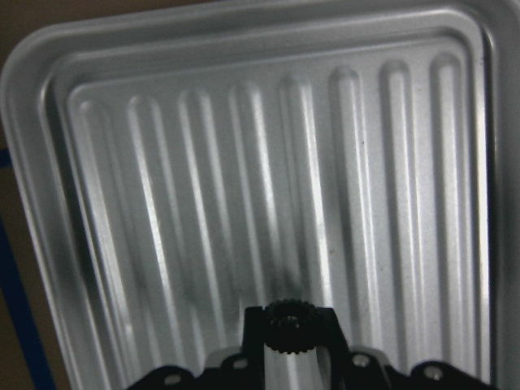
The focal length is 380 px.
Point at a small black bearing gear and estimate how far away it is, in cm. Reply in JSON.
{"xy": [291, 318], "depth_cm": 14.5}
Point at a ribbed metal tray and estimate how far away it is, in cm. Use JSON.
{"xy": [221, 158], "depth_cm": 15.6}
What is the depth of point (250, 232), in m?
0.162
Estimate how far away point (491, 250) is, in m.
0.166
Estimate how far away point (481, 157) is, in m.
0.158
